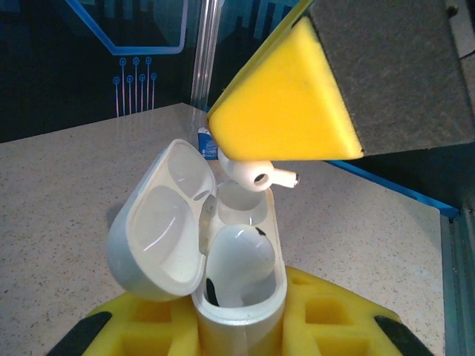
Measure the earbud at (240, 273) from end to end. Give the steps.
Physical size ≈ 1.7 cm
Edge pixels: (240, 225), (240, 306)
Apparent size = 306 − 225 = 81 px
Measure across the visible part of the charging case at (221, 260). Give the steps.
Physical size ≈ 3.9 cm
Edge pixels: (130, 197), (284, 303)
Apparent size = √((284 − 130)² + (303 − 197)²) = 187 px
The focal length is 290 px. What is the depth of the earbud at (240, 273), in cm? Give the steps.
Depth = focal length × physical size ÷ apparent size = 290 × 1.7 ÷ 81 = 6.1 cm
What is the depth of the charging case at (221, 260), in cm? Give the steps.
Depth = focal length × physical size ÷ apparent size = 290 × 3.9 ÷ 187 = 6.0 cm
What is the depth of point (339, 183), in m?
0.608
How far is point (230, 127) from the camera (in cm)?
8.0
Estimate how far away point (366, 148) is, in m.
0.069
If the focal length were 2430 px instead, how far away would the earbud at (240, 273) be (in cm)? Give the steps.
Depth = focal length × physical size ÷ apparent size = 2430 × 1.7 ÷ 81 = 51.0 cm
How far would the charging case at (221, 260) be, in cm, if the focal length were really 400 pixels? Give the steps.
Depth = focal length × physical size ÷ apparent size = 400 × 3.9 ÷ 187 = 8.3 cm
